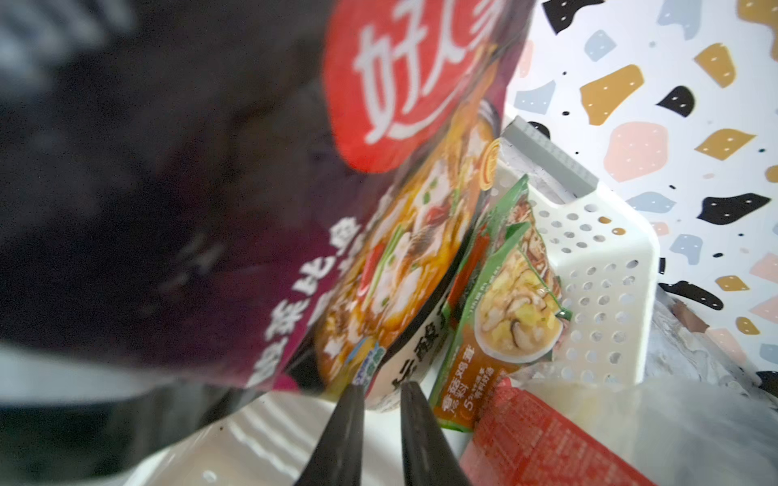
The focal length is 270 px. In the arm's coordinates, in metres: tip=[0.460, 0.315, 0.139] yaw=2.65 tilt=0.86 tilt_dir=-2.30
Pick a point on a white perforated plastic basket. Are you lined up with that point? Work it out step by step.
White perforated plastic basket: pixel (598, 269)
Going straight down, the gripper lands at: (367, 387)
Gap right in the image ≈ 0.211 m
Gap up in the image ≈ 0.079 m
Image right, in the arm's axes = (cos(yaw), sin(yaw)) = (cos(2.65), sin(2.65)) = (-0.882, 0.472)
Image up, in the arm's axes = (-sin(yaw), cos(yaw)) = (-0.472, -0.882)
Move = gap right · image right + gap up · image up = 0.211 · (-0.882, 0.472) + 0.079 · (-0.472, -0.882) = (-0.223, 0.030) m
New position = tip + move = (0.460, 0.315) + (-0.223, 0.030) = (0.237, 0.345) m
Length of the move = √((-0.223)² + 0.030²) = 0.225 m
Lined up (within 0.02 m)? 0.225 ≥ 0.02, so no
